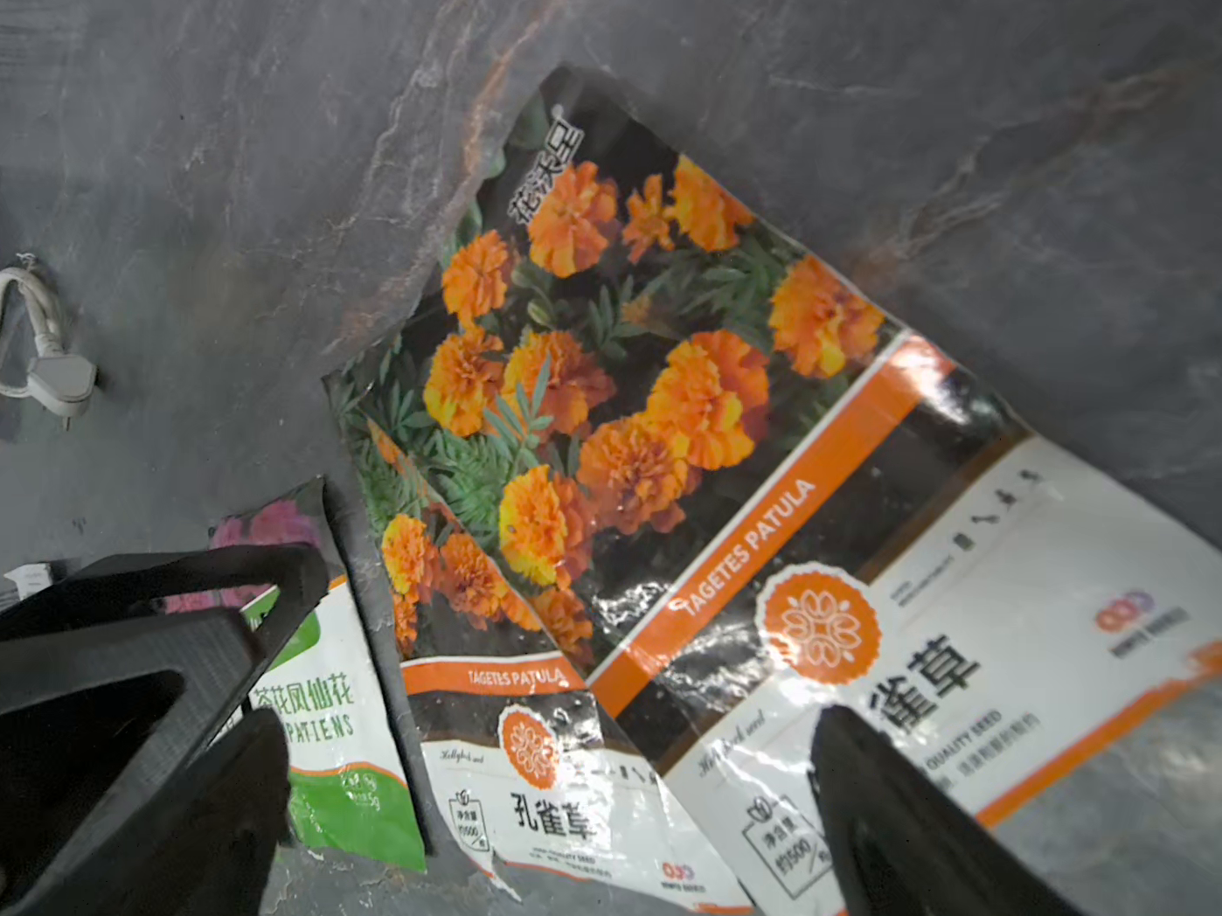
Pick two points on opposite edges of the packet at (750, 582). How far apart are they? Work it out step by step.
True size ≈ 11.5 cm
Edge pixels: (629, 745), (930, 343)
Size in the image = √((930 − 629)² + (745 − 343)²) = 502 px
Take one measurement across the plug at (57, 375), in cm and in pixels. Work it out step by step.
True size ≈ 3.8 cm
Edge pixels: (36, 357), (87, 402)
Size in the image = √((87 − 36)² + (402 − 357)²) = 68 px
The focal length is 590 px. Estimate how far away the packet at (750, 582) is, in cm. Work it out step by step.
Distance = focal length × true size ÷ size in the image = 590 × 11.5 ÷ 502 = 13.5 cm
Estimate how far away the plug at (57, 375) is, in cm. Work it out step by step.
Distance = focal length × true size ÷ size in the image = 590 × 3.8 ÷ 68 = 33.0 cm
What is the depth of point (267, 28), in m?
0.223
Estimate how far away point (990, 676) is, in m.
0.115
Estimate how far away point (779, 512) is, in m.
0.131
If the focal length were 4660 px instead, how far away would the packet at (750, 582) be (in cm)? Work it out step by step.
Distance = focal length × true size ÷ size in the image = 4660 × 11.5 ÷ 502 = 106.8 cm
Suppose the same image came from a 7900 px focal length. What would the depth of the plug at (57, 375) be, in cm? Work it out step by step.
Distance = focal length × true size ÷ size in the image = 7900 × 3.8 ÷ 68 = 441.5 cm
